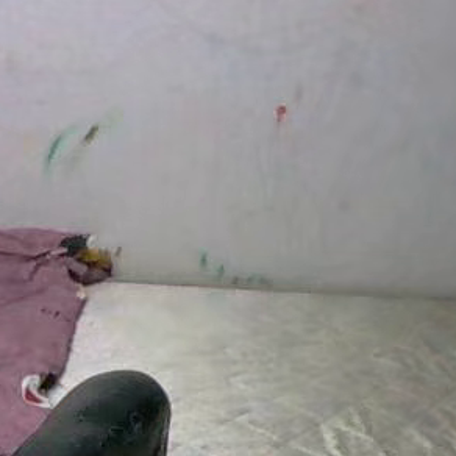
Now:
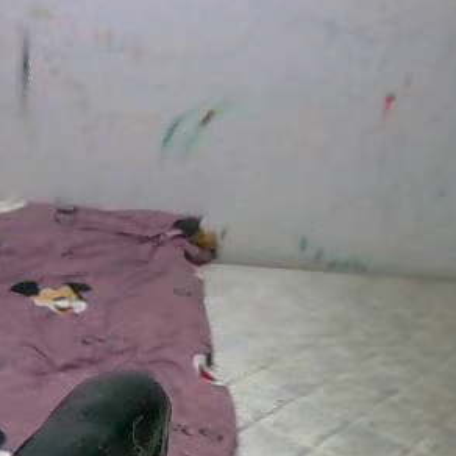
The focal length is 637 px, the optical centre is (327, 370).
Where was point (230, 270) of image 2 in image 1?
[120, 289]
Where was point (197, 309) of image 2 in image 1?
[60, 329]
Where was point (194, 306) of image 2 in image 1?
[58, 326]
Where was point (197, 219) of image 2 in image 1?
[84, 237]
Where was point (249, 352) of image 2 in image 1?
[103, 371]
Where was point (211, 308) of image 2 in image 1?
[83, 327]
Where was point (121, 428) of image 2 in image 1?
on the gripper
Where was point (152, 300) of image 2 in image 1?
[13, 320]
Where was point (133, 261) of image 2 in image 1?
[8, 280]
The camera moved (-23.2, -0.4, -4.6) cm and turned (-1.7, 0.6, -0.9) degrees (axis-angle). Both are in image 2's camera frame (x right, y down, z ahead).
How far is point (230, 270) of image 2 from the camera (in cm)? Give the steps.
In image 1: (120, 289)
Lens distortion: small
With the camera's turn undone = (120, 289) rotated by (1.7, -0.6, 0.9) degrees = (113, 266)
Shift in x = 113 - 230 = -117 px
Pixels from centre = 113 - 327 = -214 px
Depth = (focal length × move right - pixels from centre × move ahead) / shift = (637 × (-23.2) - (-214) × (-4.6)) / (-117) = (-14778.4 - 984.4) / (-117) = -15762.8 / (-117) = 134.7 cm
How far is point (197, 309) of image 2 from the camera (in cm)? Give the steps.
In image 1: (60, 329)
Lens distortion: small
With the camera's turn undone = (60, 329) rotated by (1.7, -0.6, 0.9) degrees = (52, 305)
Shift in x = 52 - 197 = -145 px
Pixels from centre = 52 - 327 = -275 px
Depth = (focal length × move right - pixels from centre × move ahead) / shift = (637 × (-23.2) - (-275) × (-4.6)) / (-145) = (-14778.4 - 1265) / (-145) = -16043.4 / (-145) = 110.6 cm
